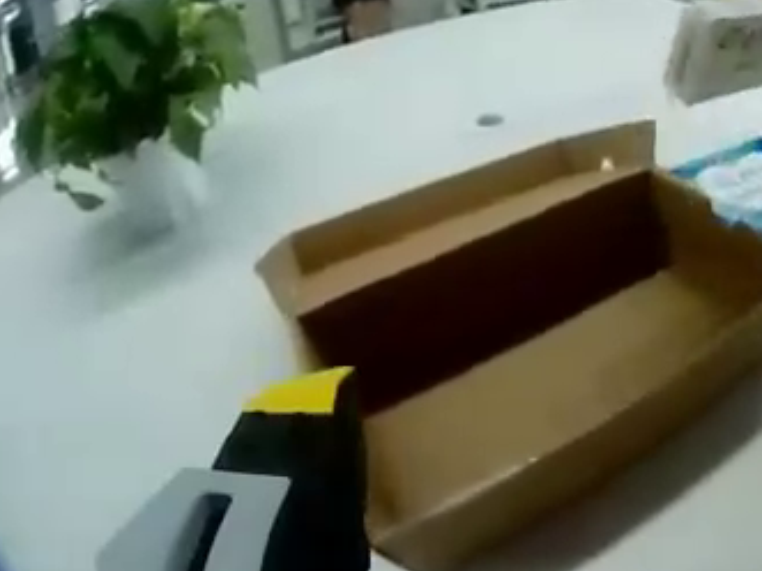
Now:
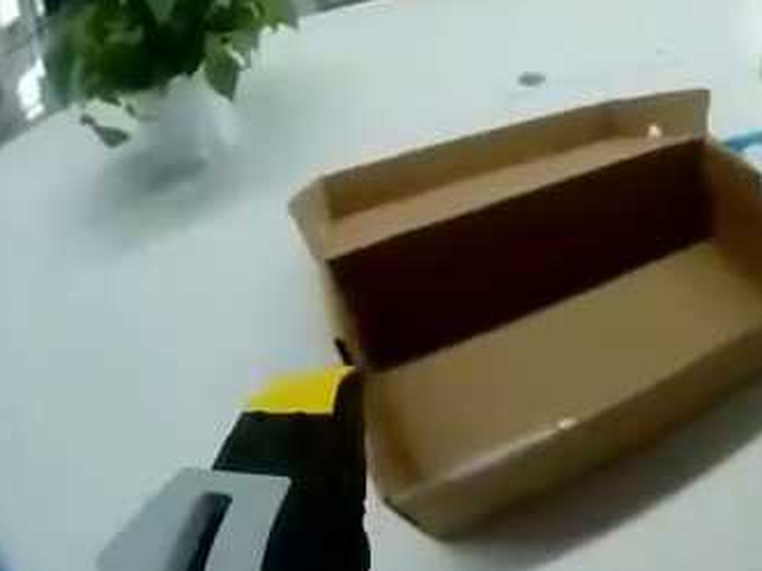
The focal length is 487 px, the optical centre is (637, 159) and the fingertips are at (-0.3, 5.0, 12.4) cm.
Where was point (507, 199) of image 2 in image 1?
[469, 243]
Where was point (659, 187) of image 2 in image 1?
[614, 221]
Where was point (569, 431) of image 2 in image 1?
[542, 463]
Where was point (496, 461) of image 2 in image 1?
[473, 497]
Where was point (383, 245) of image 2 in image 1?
[351, 297]
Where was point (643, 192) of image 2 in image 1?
[598, 226]
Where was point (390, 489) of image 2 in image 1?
[373, 526]
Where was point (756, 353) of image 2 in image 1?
[712, 380]
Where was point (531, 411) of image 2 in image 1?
[505, 447]
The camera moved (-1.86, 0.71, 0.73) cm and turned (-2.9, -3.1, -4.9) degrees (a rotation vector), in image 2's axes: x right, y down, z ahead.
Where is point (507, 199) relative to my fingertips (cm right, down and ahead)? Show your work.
Match in image 1: (469, 243)
Lens distortion: too large to triangulate
Depth ≈ 30.1 cm
Right of the camera ≈ -8.3 cm
Down from the camera ≈ 2.5 cm
From the fingertips = (right, down, depth) - fingertips = (-8.3, 2.5, 30.1) - (-0.3, 5.0, 12.4) = (-8.0, -2.5, 17.7) cm
Between the fingers? no
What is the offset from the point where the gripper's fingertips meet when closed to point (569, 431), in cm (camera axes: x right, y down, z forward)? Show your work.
Match in image 1: (542, 463)
Lens distortion: too large to triangulate
Depth ≈ 18.4 cm
Right of the camera ≈ -2.9 cm
Down from the camera ≈ 11.7 cm
From the fingertips = (right, down, depth) - fingertips = (-2.9, 11.7, 18.4) - (-0.3, 5.0, 12.4) = (-2.6, 6.7, 6.0) cm
Between the fingers? no
